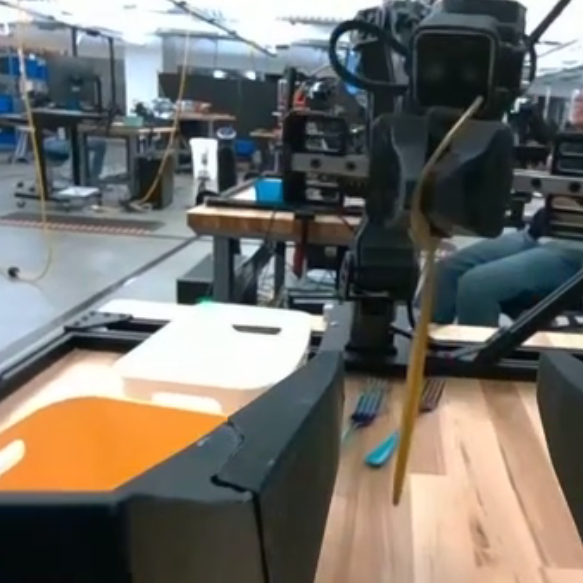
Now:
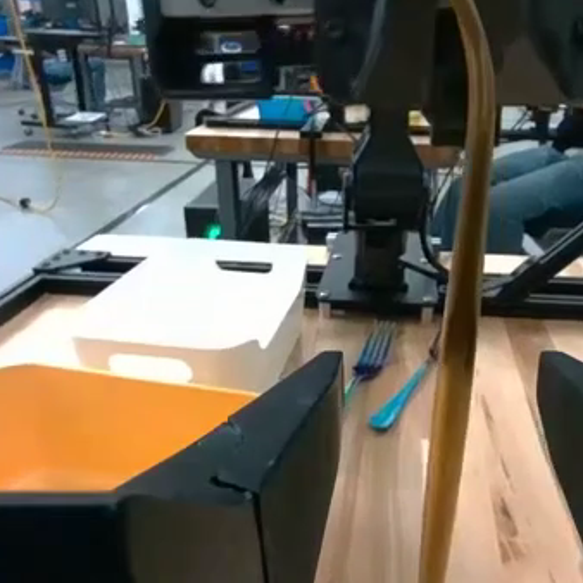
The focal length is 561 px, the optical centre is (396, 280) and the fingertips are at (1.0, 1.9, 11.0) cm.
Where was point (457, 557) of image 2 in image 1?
[440, 564]
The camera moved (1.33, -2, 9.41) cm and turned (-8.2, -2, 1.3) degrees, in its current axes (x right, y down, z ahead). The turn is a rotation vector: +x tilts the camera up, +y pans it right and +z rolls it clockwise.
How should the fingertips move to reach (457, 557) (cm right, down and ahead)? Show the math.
Same point in image 1: (440, 564)
Lens distortion: small
Without the rotation = (440, 564) rotated by (8.2, 2, -1.3) degrees = (462, 469)
Parallax in y = 469 - 557 = -88 px
Pixels from centre = 469 - 280 = 189 px
Depth = (focal length · move down - pixels from centre · move ahead) / parallax = (561 · (-2) - 189 · 9.41) / (-88) = (-1122 - 1778.49) / (-88) = -2900.49 / (-88) = 33.0 cm
Right of the camera ≈ 3.6 cm
Down from the camera ≈ 16.5 cm
Offset = (right, down, depth) - fingertips = (3.6, 16.5, 33.0) - (1.0, 1.9, 11.0) = (2.6, 14.6, 22.0) cm
Between the fingers? no
